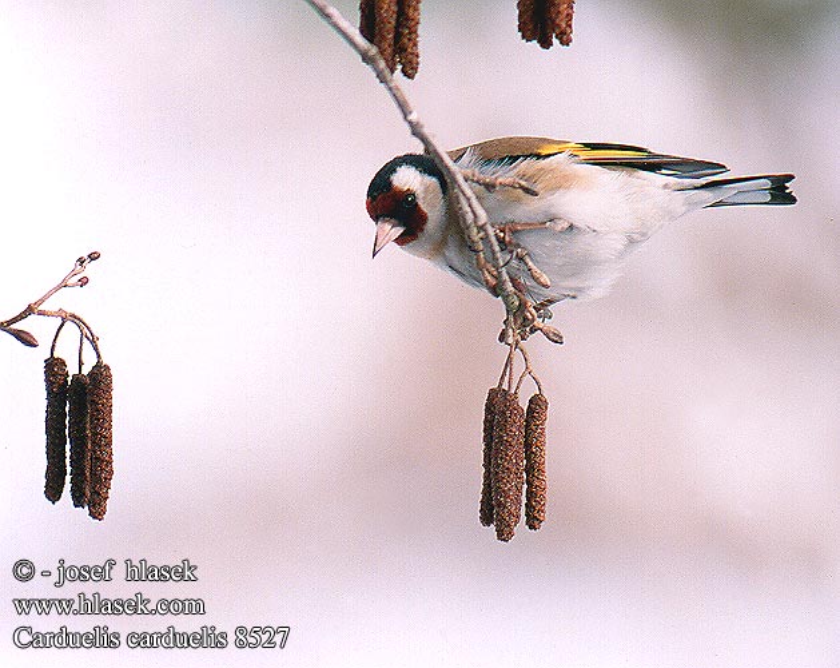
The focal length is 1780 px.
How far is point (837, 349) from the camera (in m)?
0.64
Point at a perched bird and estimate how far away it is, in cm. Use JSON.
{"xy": [552, 209], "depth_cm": 51.4}
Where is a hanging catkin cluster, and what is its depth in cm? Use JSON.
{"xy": [83, 433], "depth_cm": 49.4}
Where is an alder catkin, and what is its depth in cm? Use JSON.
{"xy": [100, 437], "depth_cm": 49.0}
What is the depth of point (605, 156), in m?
0.53
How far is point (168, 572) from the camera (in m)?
0.59
